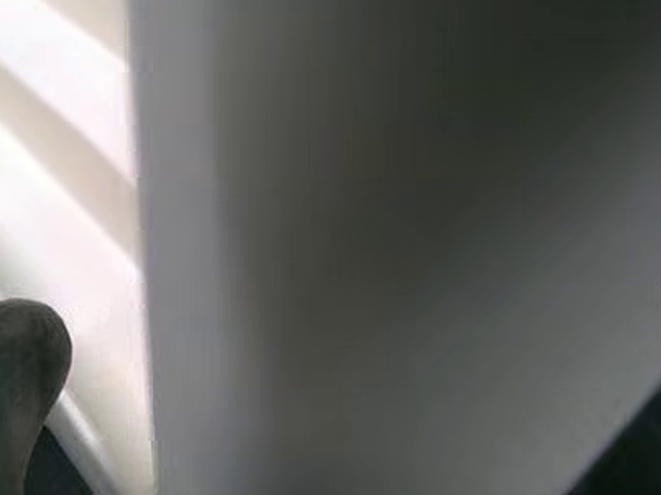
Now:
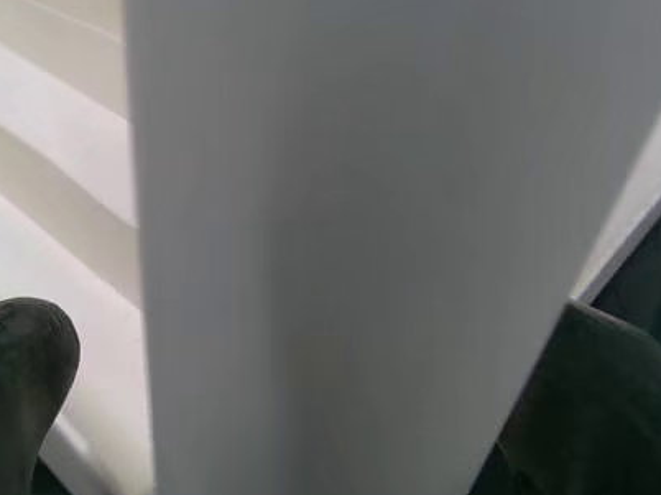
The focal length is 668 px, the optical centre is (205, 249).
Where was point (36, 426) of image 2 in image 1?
on the gripper
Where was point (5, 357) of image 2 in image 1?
on the gripper
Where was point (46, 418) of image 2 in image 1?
on the gripper
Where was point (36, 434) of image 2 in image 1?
on the gripper
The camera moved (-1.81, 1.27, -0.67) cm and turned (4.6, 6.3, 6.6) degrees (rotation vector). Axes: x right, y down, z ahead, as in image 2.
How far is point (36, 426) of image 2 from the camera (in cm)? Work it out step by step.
Same point in image 1: it moves with the camera, so can't triangulate
Depth ≈ 8.2 cm
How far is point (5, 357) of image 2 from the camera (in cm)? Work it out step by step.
Same point in image 1: it moves with the camera, so can't triangulate
Depth ≈ 7.3 cm
